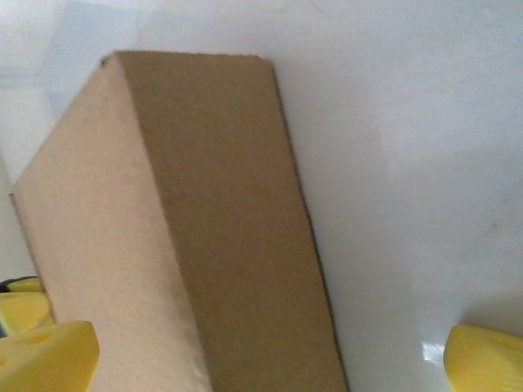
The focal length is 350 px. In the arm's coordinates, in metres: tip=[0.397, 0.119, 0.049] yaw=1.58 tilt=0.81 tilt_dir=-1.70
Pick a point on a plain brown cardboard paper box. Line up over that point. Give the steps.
Plain brown cardboard paper box: pixel (158, 200)
Going straight down, the gripper lands at: (344, 290)
Gap right in the picture ≈ -0.022 m
Gap up in the picture ≈ 0.038 m
Picture right, in the arm's axes = (cos(yaw), sin(yaw)) = (cos(1.58), sin(1.58)) = (-0.009, 1.000)
Picture up, in the arm's axes = (-sin(yaw), cos(yaw)) = (-1.000, -0.009)
Move = gap right × picture right + gap up × picture up = -0.022 × (-0.009, 1.000) + 0.038 × (-1.000, -0.009) = (-0.038, -0.022) m
New position = tip + move = (0.397, 0.119) + (-0.038, -0.022) = (0.359, 0.097) m
Length of the move = √((-0.038)² + (-0.022)²) = 0.044 m
Lined up already (within 0.02 m)? 0.044 ≥ 0.02, so no
